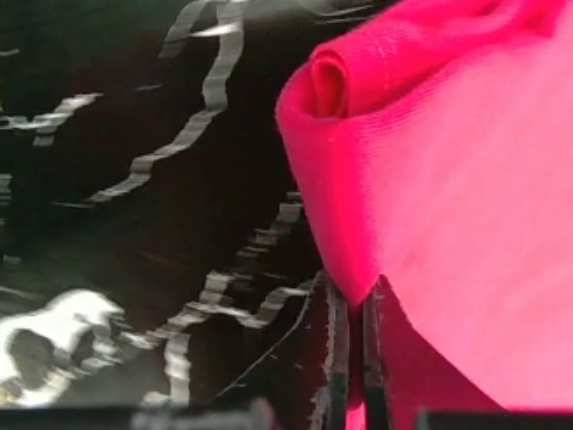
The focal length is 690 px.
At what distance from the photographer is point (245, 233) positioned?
7.69 inches

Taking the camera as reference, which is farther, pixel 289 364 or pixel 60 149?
pixel 60 149

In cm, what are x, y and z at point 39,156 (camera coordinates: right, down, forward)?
(-5.5, -1.3, 16.0)

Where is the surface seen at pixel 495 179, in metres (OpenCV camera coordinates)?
(0.065, -0.011, 0.206)

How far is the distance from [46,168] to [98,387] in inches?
2.30

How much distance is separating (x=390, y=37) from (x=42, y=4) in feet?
0.270

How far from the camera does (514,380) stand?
0.767 ft

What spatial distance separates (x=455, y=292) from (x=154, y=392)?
9.2 cm

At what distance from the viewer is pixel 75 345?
17.6 cm

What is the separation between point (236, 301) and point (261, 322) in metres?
0.011

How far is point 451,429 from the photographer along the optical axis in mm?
33

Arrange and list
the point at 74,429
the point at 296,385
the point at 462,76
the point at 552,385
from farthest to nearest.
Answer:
the point at 552,385 > the point at 462,76 > the point at 296,385 > the point at 74,429

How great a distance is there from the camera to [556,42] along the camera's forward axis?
207mm

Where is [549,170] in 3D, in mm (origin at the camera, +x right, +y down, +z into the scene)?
(88, -15, 221)

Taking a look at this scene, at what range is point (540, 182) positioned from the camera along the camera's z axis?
0.220m

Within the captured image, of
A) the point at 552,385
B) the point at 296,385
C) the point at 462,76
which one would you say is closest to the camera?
the point at 296,385

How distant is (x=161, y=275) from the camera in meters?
0.184

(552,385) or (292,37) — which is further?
(552,385)

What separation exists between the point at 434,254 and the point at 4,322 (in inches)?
4.47

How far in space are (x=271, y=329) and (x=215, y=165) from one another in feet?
0.180

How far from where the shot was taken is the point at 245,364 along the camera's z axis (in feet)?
0.675

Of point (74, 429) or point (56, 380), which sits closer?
point (74, 429)

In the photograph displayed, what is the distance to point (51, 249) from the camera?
0.167 m
